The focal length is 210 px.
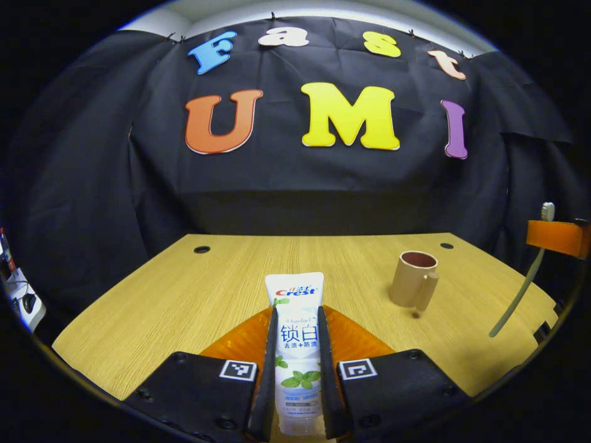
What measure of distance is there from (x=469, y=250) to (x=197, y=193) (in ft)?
3.374

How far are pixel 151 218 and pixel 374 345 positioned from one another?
808mm

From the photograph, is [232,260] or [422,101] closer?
[232,260]

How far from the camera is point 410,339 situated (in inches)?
8.47

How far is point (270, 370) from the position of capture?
6.2 centimetres

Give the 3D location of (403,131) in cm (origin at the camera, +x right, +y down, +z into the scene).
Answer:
(41.2, -39.6, 61.2)

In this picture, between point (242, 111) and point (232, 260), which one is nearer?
point (232, 260)

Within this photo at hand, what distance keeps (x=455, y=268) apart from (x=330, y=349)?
0.558 m

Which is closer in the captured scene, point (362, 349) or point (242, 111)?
point (362, 349)

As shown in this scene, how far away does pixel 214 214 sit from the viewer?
2.194 feet

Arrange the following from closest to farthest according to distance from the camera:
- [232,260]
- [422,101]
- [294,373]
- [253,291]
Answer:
[294,373] → [253,291] → [232,260] → [422,101]

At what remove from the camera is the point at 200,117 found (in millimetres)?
583

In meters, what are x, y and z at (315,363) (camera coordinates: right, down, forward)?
(0.009, 0.082, 0.077)

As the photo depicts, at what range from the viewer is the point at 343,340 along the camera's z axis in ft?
0.286

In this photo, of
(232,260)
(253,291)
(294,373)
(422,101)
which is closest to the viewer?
(294,373)

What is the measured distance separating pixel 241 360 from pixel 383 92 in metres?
0.908

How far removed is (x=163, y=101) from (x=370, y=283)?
98.9cm

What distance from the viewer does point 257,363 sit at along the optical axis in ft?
0.211

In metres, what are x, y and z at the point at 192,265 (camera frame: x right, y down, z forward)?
(-0.266, 0.127, 0.452)

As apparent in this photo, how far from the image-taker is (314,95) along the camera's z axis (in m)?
0.588

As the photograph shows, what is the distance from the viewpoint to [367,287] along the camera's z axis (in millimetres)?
376

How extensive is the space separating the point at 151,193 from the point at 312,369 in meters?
0.793

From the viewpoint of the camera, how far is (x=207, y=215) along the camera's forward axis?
26.27 inches
